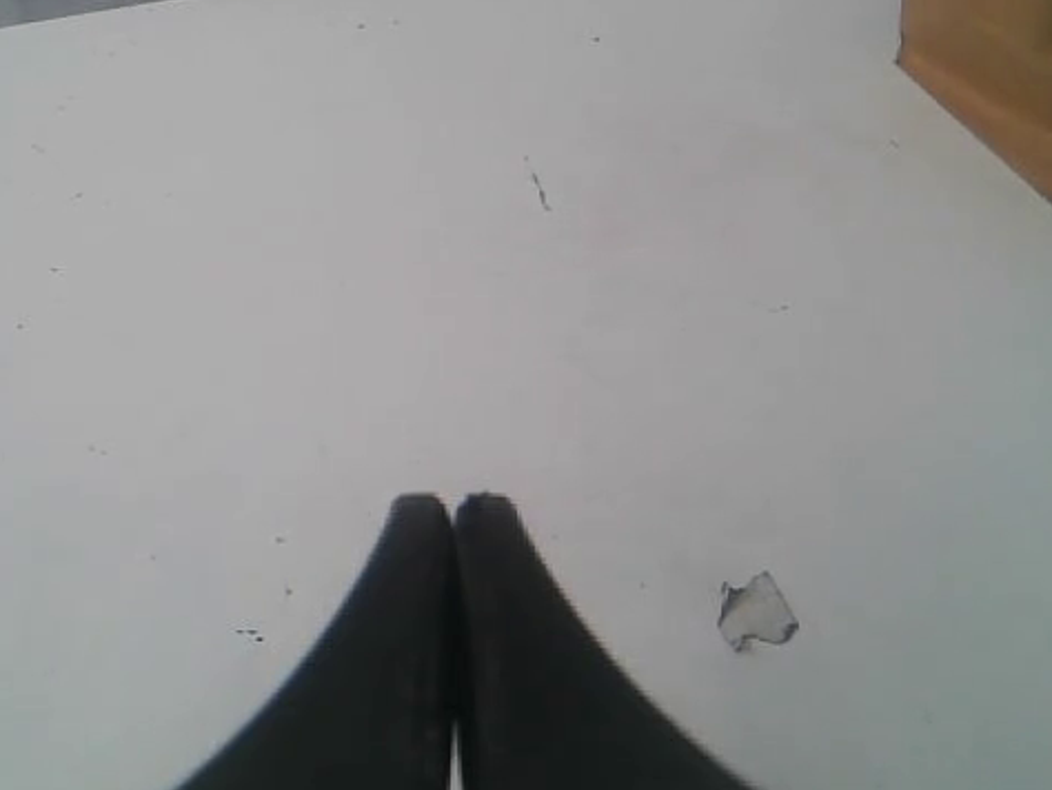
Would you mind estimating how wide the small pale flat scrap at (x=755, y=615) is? approximately 19 mm
